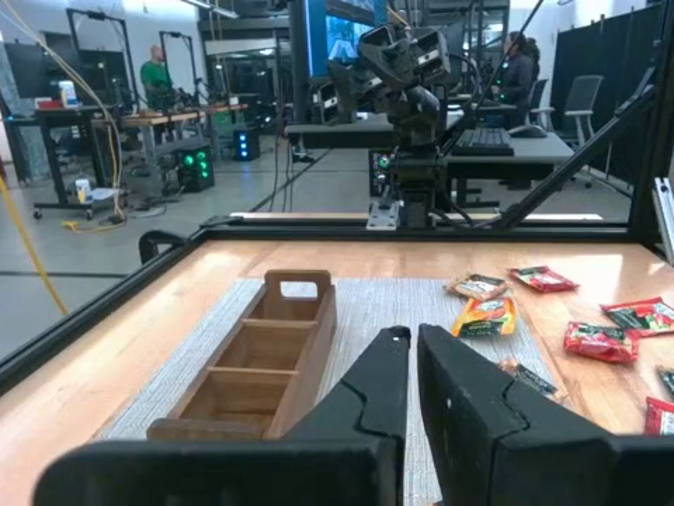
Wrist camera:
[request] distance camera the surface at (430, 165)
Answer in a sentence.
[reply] The camera sees the surface at (430, 165) at a depth of 0.71 metres.
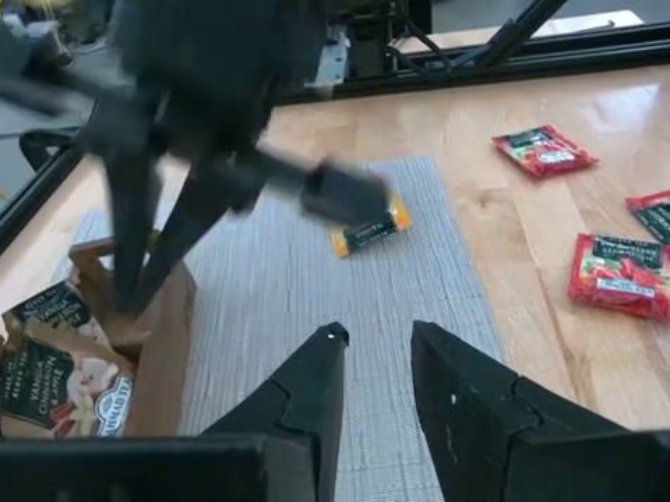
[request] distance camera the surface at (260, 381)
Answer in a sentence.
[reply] The camera sees the surface at (260, 381) at a depth of 0.29 metres.
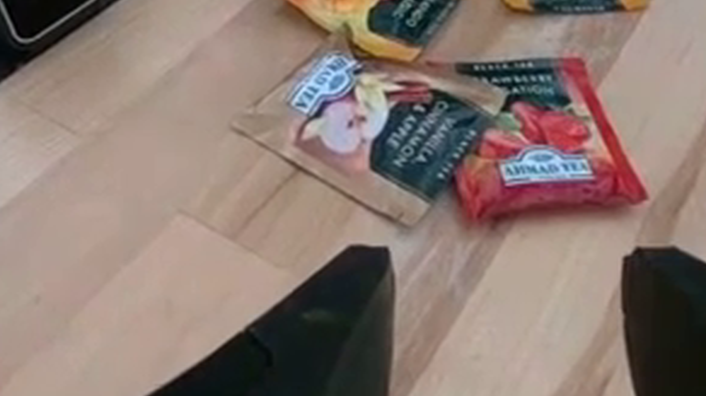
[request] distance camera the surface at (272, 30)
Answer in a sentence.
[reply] The camera sees the surface at (272, 30) at a depth of 0.32 metres.
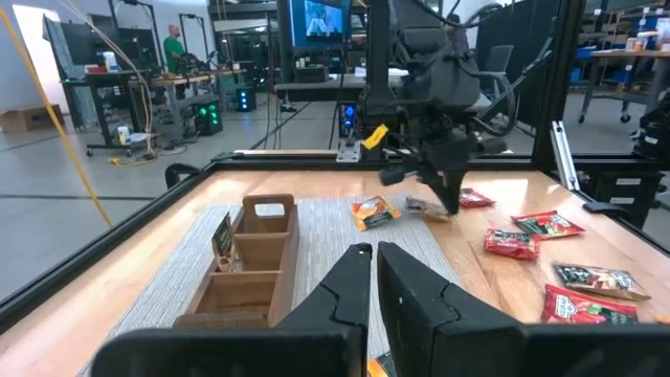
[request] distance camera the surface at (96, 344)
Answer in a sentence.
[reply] The camera sees the surface at (96, 344) at a depth of 0.31 metres.
